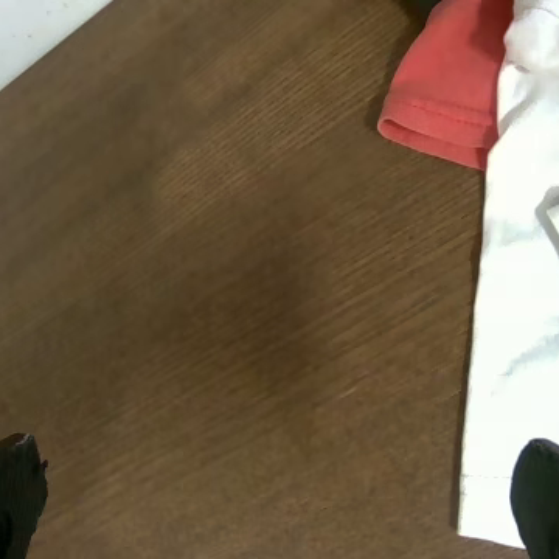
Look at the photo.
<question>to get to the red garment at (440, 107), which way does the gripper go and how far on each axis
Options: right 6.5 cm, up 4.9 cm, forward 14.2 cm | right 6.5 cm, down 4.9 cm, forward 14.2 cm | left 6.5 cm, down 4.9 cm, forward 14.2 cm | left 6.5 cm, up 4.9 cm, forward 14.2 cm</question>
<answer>right 6.5 cm, up 4.9 cm, forward 14.2 cm</answer>
